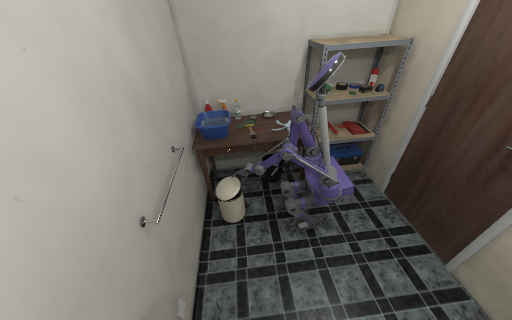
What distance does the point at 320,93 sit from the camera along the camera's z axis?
1.185 metres

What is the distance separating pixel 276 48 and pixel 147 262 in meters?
1.906

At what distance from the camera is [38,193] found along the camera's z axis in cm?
44.5

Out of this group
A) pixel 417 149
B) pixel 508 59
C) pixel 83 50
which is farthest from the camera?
pixel 417 149

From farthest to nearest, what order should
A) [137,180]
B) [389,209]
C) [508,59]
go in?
1. [389,209]
2. [508,59]
3. [137,180]

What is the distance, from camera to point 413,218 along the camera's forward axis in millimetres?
1801

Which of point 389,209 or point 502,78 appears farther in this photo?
point 389,209

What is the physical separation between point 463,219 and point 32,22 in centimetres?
233.4

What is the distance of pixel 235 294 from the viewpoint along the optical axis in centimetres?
146.2

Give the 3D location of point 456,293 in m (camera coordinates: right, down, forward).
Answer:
(1.440, 0.959, 1.395)

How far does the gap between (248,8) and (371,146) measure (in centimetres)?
183.4

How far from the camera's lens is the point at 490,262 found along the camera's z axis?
1.240 metres

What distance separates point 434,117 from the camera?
1505 millimetres

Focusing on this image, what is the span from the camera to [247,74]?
1.934 metres

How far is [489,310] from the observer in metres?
1.273

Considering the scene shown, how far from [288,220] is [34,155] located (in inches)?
71.95

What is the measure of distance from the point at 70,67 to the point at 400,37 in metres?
2.169

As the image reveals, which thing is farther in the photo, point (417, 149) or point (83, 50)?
point (417, 149)

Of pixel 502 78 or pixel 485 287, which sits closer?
pixel 502 78

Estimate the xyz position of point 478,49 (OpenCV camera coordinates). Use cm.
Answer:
(136.2, -67.7, 118.9)

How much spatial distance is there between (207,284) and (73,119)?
57.78 inches

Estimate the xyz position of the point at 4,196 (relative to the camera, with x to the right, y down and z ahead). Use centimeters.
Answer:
(-49.6, 7.2, 38.3)

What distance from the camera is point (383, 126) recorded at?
2049 mm
